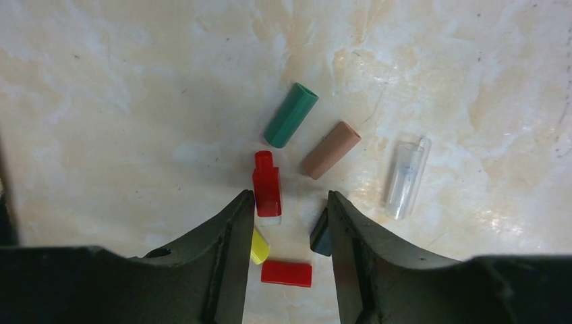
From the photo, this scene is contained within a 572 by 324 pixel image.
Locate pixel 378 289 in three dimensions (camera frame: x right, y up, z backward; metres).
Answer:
(0.018, -0.027, -0.061)

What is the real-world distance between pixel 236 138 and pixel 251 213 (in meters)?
0.039

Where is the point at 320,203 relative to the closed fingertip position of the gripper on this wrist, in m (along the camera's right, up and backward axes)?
(0.016, -0.004, -0.013)

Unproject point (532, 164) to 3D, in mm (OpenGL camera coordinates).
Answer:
(125, -1, -149)

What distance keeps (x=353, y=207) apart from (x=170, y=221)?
110 millimetres

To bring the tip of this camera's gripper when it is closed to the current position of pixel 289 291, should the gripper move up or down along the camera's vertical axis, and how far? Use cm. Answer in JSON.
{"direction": "down", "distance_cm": 6.5}

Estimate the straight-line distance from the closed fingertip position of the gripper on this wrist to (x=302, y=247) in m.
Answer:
0.042

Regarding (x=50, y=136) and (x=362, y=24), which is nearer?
(x=362, y=24)

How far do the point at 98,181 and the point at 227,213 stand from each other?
3.91 inches

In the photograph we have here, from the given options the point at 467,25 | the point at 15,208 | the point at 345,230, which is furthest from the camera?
the point at 15,208

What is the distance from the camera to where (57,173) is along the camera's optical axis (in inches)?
6.30

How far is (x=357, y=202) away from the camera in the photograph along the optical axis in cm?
16.1

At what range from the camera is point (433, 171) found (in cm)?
15.2

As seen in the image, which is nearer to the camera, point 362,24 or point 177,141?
point 362,24

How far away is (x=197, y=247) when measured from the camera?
7.9 cm

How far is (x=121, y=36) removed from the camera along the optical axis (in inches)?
5.15

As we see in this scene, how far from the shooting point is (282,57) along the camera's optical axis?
0.433 ft

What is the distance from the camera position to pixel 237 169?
155 mm

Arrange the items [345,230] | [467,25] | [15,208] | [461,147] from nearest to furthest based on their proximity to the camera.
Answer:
[345,230] → [467,25] → [461,147] → [15,208]

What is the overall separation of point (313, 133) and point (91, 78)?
4.35 inches

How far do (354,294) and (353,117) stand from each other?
8.5cm

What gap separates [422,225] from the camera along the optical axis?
0.166m

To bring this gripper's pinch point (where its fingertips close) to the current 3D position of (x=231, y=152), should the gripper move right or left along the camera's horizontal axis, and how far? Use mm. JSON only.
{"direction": "left", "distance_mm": 31}

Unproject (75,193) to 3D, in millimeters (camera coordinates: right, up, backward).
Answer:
(-123, -18, -165)

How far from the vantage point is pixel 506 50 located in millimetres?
128

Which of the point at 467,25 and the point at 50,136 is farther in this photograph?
the point at 50,136

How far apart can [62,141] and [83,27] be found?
6.1 cm
